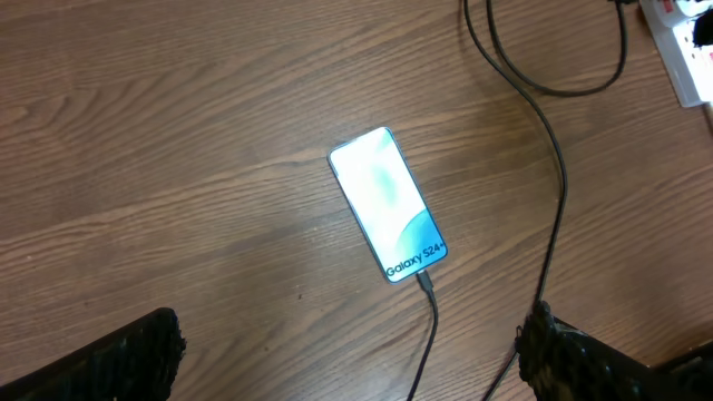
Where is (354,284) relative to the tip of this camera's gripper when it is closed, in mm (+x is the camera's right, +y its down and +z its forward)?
(-2, 55, 291)

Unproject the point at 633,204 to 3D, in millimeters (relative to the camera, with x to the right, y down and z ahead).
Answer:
(344, 4, 446)

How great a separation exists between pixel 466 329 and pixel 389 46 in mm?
332

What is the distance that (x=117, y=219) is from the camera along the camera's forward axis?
35.7 centimetres

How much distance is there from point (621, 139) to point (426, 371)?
37.2cm

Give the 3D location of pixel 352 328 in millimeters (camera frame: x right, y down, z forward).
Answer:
(-5, 134, 383)

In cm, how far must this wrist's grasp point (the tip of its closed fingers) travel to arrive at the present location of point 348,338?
30.6

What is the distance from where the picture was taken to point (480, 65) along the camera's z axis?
430mm

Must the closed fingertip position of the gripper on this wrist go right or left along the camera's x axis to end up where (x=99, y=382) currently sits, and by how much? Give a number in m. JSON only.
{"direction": "left", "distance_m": 0.048}

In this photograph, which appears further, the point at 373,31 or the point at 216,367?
the point at 373,31

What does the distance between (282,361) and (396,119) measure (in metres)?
0.285

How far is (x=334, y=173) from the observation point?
389 mm

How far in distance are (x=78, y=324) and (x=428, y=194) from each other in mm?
375

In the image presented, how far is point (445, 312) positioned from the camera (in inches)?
15.70

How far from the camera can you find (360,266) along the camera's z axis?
0.389 metres

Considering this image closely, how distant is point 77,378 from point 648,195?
0.570 meters

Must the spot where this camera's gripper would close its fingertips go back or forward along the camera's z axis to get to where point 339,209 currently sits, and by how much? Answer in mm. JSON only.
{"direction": "forward", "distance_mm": 295}

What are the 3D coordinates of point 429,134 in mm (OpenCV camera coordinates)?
(82, -76, 413)

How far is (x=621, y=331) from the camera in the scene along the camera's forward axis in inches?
16.93

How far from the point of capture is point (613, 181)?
44.5 cm

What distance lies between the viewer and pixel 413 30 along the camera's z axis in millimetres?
421

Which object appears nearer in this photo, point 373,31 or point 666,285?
point 373,31

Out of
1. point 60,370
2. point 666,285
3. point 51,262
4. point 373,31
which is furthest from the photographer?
point 666,285

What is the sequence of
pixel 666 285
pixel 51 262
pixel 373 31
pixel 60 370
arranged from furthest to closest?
pixel 666 285, pixel 373 31, pixel 51 262, pixel 60 370

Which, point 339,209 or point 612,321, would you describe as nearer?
point 339,209

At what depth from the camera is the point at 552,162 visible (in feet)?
1.424

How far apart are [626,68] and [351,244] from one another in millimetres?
420
